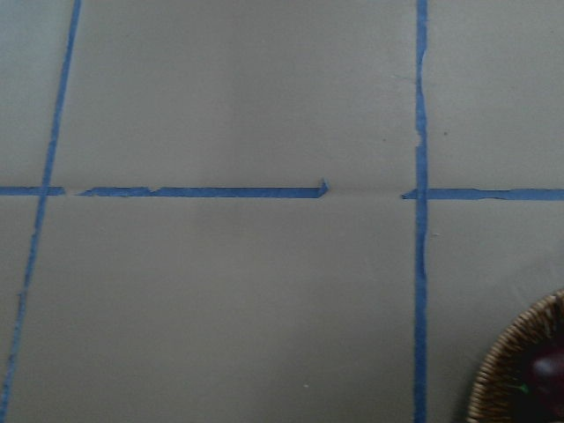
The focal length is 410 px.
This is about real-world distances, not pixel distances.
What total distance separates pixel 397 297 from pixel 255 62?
0.277 meters

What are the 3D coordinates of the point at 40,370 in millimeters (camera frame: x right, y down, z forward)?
(-242, 160, 405)

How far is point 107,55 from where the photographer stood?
0.471 metres

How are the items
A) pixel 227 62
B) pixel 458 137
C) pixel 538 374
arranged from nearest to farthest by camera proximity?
pixel 538 374
pixel 458 137
pixel 227 62

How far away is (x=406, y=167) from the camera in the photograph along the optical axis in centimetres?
37.8

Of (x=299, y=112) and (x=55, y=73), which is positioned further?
(x=55, y=73)

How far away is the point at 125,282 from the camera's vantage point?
1.337 ft

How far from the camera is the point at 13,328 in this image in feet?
1.380

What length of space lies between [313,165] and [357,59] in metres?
0.118

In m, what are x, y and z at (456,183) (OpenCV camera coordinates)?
(0.156, -0.024, 0.366)

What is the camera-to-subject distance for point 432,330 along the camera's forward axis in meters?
0.345

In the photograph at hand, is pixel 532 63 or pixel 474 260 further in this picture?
pixel 532 63

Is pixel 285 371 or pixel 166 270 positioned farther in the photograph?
pixel 166 270

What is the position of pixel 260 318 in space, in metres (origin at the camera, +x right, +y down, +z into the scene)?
(-0.021, 0.100, 0.375)

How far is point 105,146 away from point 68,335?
0.200m

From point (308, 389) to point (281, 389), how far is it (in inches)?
0.95

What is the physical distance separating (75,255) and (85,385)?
0.129 metres

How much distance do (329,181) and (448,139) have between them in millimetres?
116

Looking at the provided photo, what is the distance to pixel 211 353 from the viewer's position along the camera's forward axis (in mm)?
377

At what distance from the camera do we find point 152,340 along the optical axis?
0.390m

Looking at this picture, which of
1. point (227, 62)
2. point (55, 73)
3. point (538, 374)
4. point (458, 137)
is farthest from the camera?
point (55, 73)

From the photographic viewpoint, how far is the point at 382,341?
351mm

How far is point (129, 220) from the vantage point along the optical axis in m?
0.421
